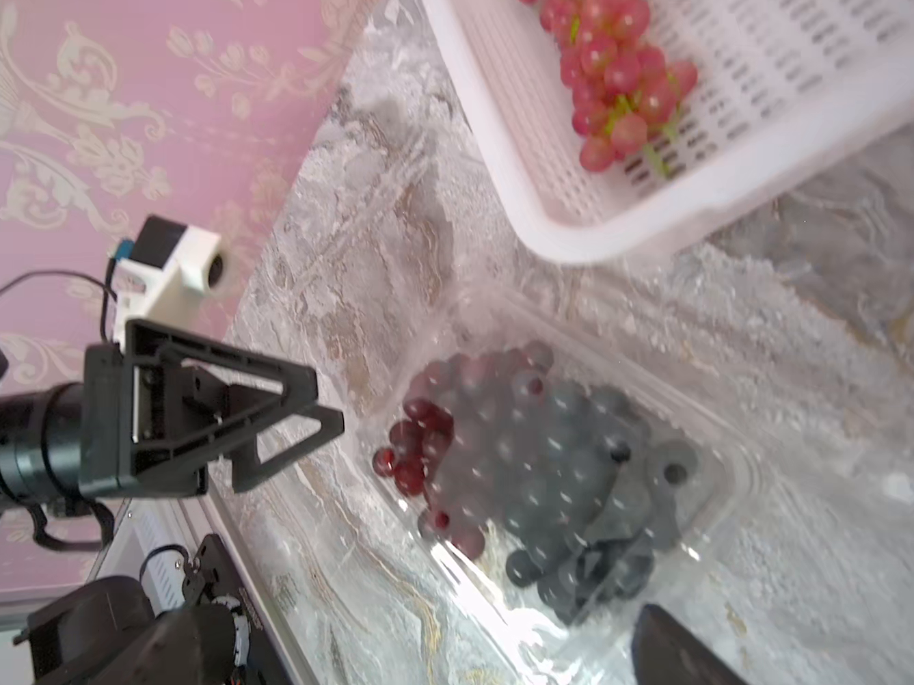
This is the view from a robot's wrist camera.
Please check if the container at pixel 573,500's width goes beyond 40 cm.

No.

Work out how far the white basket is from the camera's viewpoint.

22.5 cm.

